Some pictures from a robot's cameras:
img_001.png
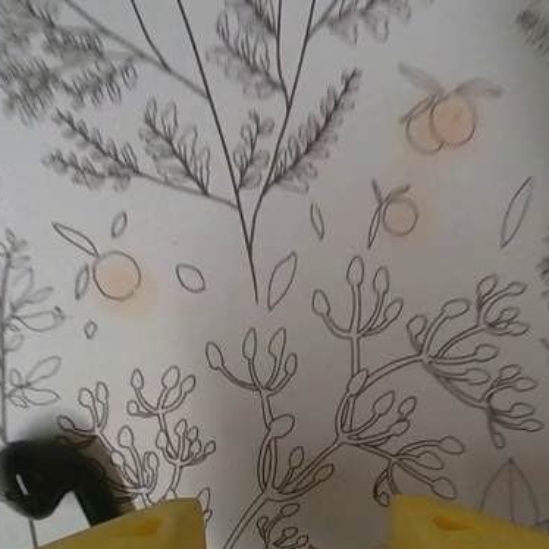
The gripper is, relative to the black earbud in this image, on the right.
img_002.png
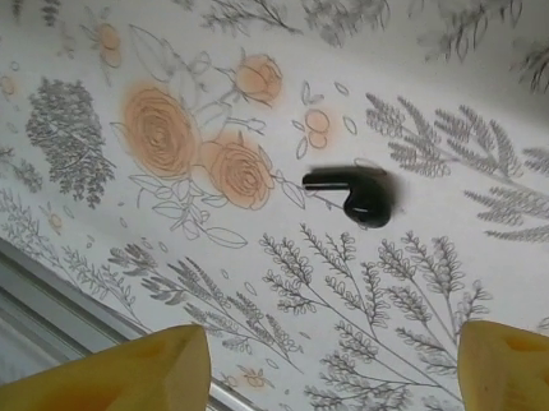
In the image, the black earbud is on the right.
